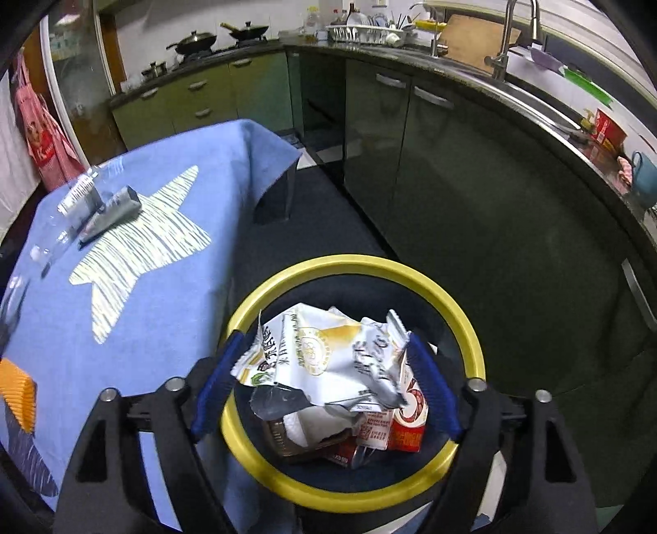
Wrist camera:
Say how far the point at 343,167 is from the point at 279,133. Give it in inches. Use a full sentence. -> The straight-line distance between the point at 343,167 and the point at 279,133 is 35.2 inches.
What's the as-the-crow-flies distance from the point at 383,218 to the point at 317,435? Give it in inches. Use a full sentence. -> The estimated distance from the point at 317,435 to the point at 383,218 is 37.1 inches.
What is the range offset of the point at 397,145 behind the point at 259,291? Give it in inches. Use a full sentence. -> In this image, the point at 397,145 is behind the point at 259,291 by roughly 19.2 inches.
